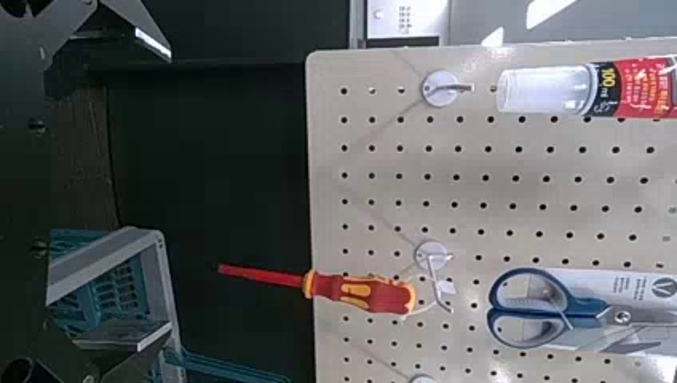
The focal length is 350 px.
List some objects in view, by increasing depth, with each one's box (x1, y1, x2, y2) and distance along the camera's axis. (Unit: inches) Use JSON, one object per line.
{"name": "red glue bottle", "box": [497, 54, 677, 120], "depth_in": 8.8}
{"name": "blue scissors", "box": [487, 268, 677, 349], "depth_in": 11.4}
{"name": "red screwdriver", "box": [219, 265, 417, 314], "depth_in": 11.9}
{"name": "teal plastic crate", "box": [49, 230, 291, 383], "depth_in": 12.4}
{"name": "white pegboard hook", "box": [422, 70, 474, 107], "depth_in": 13.1}
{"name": "white pegboard", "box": [307, 38, 677, 383], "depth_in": 13.9}
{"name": "white pegboard hook", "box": [415, 241, 453, 313], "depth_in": 14.6}

